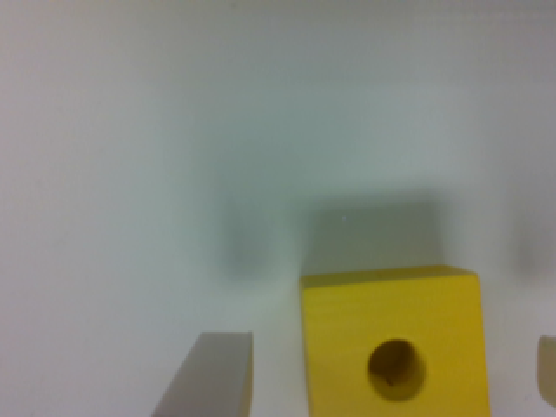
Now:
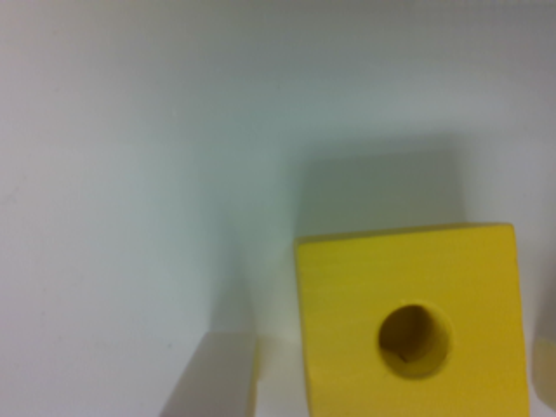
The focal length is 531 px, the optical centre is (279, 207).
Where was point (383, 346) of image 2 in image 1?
[372, 372]
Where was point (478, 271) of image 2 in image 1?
[450, 313]
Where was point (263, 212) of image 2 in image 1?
[272, 254]
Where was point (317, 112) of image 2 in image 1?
[319, 170]
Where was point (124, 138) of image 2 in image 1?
[156, 190]
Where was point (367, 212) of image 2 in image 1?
[361, 256]
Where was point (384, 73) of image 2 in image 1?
[376, 139]
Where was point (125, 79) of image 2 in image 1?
[158, 140]
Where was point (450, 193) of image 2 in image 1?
[431, 240]
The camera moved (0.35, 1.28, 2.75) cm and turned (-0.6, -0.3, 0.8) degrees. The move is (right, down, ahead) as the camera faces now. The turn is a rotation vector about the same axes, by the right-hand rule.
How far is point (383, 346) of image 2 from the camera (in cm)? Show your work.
Match in image 1: (372, 372)
Lens distortion: small
Without the rotation = (372, 372) rotated by (0.6, 0.3, -0.8) degrees = (377, 365)
Parallax in y = 365 - 346 = 19 px
Pixels from centre = 365 - 207 = 158 px
Depth = (focal length · move down - pixels from centre · move ahead) / parallax = (531 · 1.28 - 158 · 2.75) / 19 = (679.68 - 434.5) / 19 = 245.18 / 19 = 12.9 cm
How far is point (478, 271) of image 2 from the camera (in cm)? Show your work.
Match in image 1: (450, 313)
Lens distortion: small
Without the rotation = (450, 313) rotated by (0.6, 0.3, -0.8) degrees = (454, 305)
Parallax in y = 305 - 271 = 34 px
Pixels from centre = 305 - 207 = 98 px
Depth = (focal length · move down - pixels from centre · move ahead) / parallax = (531 · 1.28 - 98 · 2.75) / 34 = (679.68 - 269.5) / 34 = 410.18 / 34 = 12.1 cm
